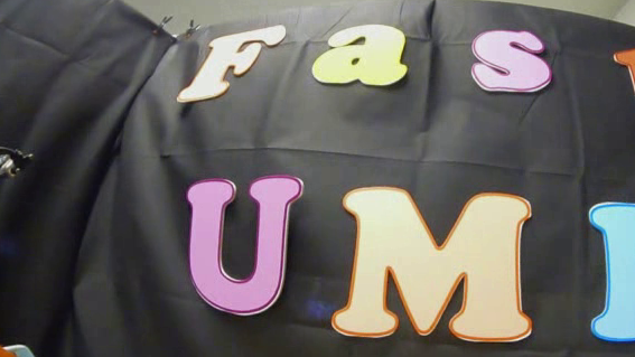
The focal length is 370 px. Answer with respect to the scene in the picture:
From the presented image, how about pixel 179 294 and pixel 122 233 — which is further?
pixel 122 233

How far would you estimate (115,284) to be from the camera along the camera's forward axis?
822 mm

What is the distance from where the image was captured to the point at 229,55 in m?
1.035

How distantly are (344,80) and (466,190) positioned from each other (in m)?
0.431

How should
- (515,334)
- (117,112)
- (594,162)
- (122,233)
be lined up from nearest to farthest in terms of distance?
1. (515,334)
2. (594,162)
3. (122,233)
4. (117,112)

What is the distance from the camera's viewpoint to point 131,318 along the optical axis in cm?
77.6

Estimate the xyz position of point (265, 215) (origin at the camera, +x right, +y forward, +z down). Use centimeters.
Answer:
(-10.3, 70.9, 8.0)

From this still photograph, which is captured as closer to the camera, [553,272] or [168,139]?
[553,272]

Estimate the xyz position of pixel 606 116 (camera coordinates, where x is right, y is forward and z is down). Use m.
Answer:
(0.633, 0.622, -0.208)

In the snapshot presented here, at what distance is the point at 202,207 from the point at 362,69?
52.7 centimetres

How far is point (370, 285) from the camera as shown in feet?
2.041

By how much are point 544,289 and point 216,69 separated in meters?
1.056

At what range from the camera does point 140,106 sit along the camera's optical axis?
3.385 ft

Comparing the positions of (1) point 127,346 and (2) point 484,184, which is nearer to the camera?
(2) point 484,184

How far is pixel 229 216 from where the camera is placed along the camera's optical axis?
76.6cm

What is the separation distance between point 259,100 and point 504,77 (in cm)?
59.6

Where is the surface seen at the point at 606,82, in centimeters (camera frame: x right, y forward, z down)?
(67.2, 65.3, -32.7)

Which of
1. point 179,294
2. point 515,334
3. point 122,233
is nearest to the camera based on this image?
point 515,334

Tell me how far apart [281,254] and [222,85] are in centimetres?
58.7

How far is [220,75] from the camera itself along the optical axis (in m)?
0.994

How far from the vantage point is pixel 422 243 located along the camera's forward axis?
632 mm

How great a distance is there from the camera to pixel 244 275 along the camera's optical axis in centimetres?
70.0

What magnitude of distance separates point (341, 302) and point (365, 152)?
34.7cm
